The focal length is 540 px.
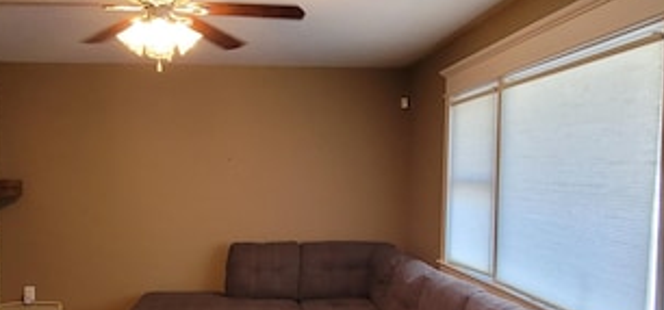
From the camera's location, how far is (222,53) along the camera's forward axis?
13.6 ft

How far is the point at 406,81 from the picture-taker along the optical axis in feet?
16.0

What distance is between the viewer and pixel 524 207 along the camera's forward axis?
3060 mm

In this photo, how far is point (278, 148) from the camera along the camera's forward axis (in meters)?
4.68

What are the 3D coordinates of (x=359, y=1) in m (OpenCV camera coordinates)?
(0.13, -0.81, 2.98)

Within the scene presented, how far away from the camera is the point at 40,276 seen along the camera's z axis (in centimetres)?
429

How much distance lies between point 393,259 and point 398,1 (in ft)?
6.70

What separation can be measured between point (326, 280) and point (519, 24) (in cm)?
243

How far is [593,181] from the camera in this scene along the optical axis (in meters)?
2.48

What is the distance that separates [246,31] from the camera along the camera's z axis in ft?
11.5

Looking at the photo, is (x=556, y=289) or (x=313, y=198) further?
(x=313, y=198)

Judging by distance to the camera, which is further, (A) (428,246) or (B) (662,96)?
(A) (428,246)

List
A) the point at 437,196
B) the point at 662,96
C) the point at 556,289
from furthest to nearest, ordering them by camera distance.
the point at 437,196 → the point at 556,289 → the point at 662,96

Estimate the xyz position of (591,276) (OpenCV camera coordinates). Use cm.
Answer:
(112, 54, 243)

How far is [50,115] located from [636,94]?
415 cm

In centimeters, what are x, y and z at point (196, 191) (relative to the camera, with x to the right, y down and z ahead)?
(-120, 33, 455)

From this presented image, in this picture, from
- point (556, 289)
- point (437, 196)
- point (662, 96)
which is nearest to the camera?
point (662, 96)

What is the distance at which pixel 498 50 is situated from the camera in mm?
3224

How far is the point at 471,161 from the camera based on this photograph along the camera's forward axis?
3.71m

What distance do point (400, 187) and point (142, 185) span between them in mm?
2267

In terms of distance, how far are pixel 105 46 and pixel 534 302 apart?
10.9 ft

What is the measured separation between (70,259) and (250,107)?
6.66ft

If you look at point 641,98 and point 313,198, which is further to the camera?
point 313,198
